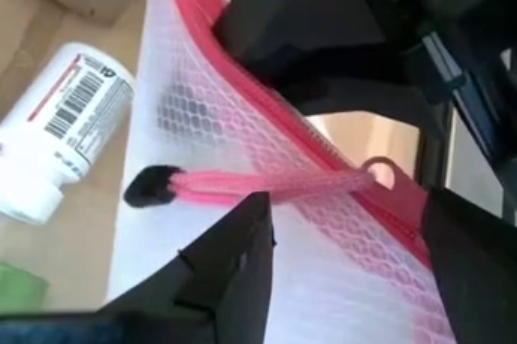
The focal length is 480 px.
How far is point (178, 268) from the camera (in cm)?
7.0
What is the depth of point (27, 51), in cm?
29.5
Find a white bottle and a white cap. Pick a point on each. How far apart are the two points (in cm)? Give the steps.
White bottle: pixel (53, 132), depth ≈ 24.6 cm
White cap: pixel (14, 189), depth ≈ 24.0 cm
Offset in the image plane ≈ 3.3 cm
Depth offset = 24.6 − 24.0 = 0.6 cm
Total distance = √(offset in the image plane² + depth offset²) = √(3.3² + 0.6²) = 3.4 cm
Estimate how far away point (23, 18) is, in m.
0.298
